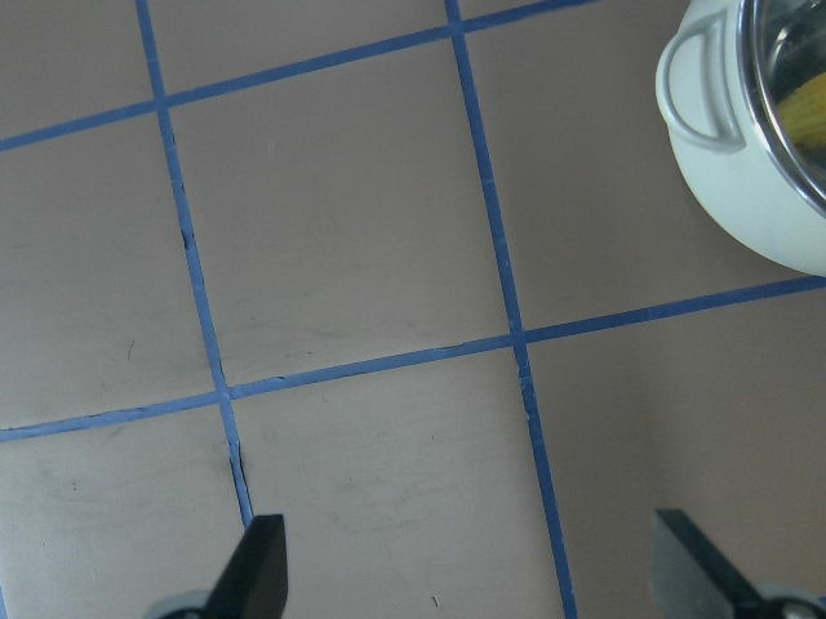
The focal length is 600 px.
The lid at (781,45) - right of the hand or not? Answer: Yes
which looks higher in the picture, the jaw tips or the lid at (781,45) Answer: The lid at (781,45)
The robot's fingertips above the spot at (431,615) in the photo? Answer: Yes
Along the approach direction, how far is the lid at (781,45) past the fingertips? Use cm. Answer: Approximately 25.4 cm
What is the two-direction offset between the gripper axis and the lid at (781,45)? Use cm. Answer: Right by 22.9 cm, up by 20.8 cm
